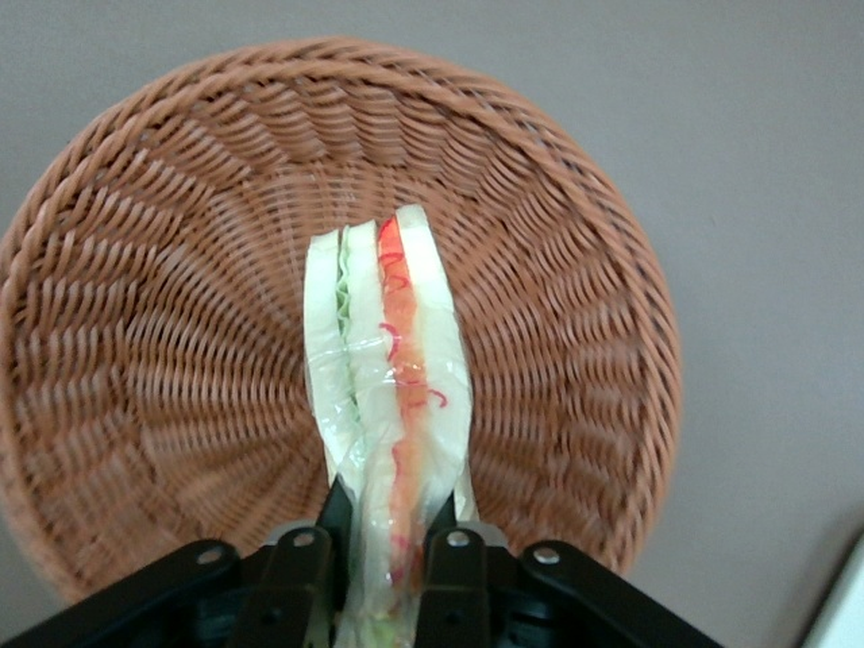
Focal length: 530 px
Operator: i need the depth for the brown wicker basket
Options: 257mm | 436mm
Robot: 257mm
